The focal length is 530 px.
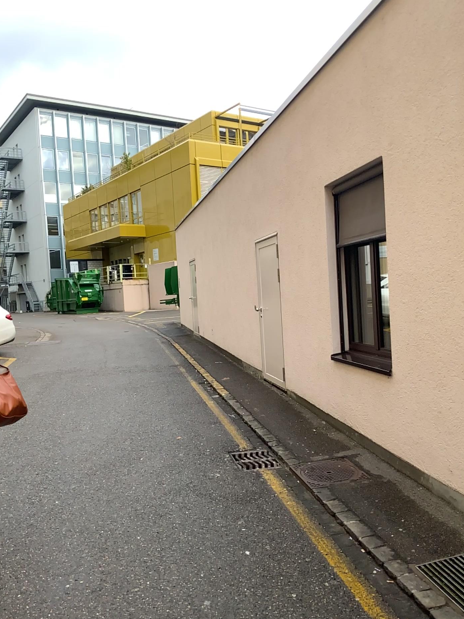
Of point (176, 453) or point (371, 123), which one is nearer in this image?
point (371, 123)

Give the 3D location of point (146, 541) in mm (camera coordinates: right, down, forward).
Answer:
(-524, 1424, 3294)

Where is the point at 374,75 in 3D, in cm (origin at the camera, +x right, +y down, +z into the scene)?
(113, -185, 418)

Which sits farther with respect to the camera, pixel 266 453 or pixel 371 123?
pixel 266 453

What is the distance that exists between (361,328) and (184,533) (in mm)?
2454

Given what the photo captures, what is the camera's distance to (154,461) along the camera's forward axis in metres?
4.80

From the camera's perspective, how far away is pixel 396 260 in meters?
4.03

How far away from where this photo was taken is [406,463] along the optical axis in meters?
4.17

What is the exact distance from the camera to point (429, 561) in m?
2.95

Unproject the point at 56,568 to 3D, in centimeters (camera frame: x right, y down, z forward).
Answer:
(-99, 146, 301)

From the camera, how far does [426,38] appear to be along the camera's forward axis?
136 inches

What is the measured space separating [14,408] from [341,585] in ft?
7.04

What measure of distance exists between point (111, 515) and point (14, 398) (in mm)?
1064

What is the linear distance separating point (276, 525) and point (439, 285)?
191 cm

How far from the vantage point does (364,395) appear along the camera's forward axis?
4.75 meters

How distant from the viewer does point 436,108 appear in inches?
133

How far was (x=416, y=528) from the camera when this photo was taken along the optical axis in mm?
3317

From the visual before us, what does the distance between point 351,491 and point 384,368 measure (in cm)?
101

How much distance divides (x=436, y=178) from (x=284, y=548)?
2511mm

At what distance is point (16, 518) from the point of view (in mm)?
3652
